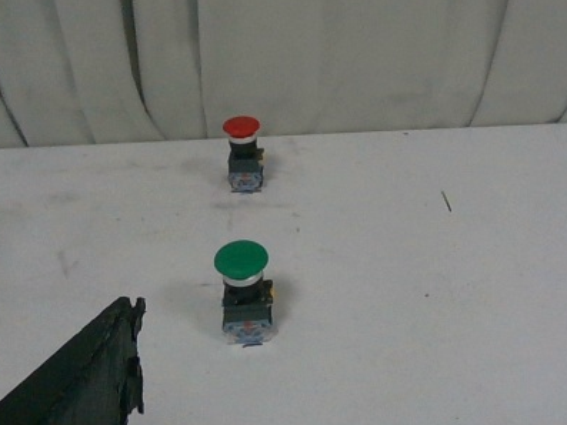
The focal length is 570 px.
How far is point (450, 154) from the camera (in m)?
0.668
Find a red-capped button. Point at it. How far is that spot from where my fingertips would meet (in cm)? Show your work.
Where the fingertips would meet: at (347, 300), depth ≈ 10.0 cm
Red-capped button: at (242, 126), depth ≈ 58.5 cm
Ahead = object depth - fingertip depth = 58.5 - 10.0 = 48.5 cm
Right of the fingertips ≈ -7.0 cm
Down from the fingertips ≈ -7.0 cm
Distance = sqrt(ahead^2 + right^2 + down^2) = sqrt(48.5^2 + (-7.0)^2 + (-7.0)^2) = 49.5 cm
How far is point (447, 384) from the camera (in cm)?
39.5
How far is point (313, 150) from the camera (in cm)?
68.7
